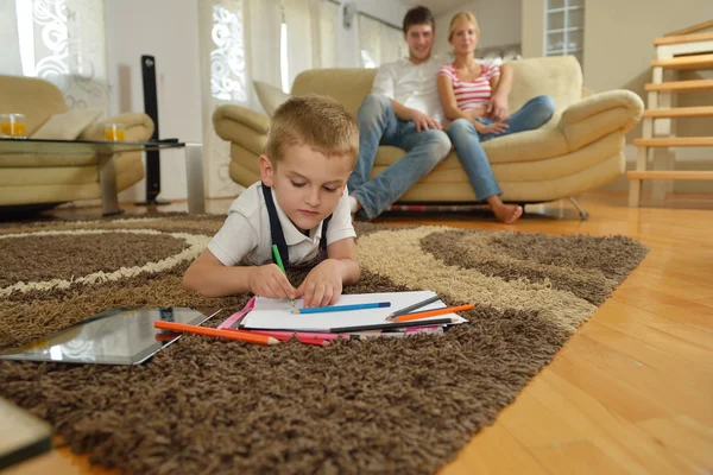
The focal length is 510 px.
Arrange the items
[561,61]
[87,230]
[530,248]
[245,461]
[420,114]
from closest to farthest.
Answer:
1. [245,461]
2. [530,248]
3. [87,230]
4. [420,114]
5. [561,61]

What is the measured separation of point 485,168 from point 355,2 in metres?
3.91

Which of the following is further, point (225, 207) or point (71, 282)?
point (225, 207)

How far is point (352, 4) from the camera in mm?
5379

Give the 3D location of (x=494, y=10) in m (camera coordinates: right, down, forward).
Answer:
(1.66, -2.73, 6.10)

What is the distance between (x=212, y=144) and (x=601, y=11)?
3232 millimetres

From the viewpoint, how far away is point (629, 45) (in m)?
3.88

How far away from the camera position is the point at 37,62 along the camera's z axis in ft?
10.2

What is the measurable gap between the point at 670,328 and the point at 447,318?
1.25 feet

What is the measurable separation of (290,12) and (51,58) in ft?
6.96

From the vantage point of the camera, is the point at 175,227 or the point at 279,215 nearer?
the point at 279,215

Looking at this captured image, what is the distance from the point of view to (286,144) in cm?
88

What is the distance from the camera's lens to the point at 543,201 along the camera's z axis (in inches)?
94.9

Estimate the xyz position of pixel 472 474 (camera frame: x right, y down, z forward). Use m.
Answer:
(0.10, 0.20, 0.42)

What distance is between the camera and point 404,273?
1111mm

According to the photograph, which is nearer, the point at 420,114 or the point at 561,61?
the point at 420,114

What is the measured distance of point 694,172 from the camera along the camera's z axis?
9.24 feet

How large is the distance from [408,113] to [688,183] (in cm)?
259

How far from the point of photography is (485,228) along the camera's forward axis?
6.63ft

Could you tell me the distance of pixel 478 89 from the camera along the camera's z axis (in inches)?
99.3

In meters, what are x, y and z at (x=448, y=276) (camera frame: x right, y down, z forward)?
(0.20, 0.08, 1.09)

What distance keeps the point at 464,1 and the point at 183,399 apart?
6722 mm

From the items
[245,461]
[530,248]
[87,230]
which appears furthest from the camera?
[87,230]
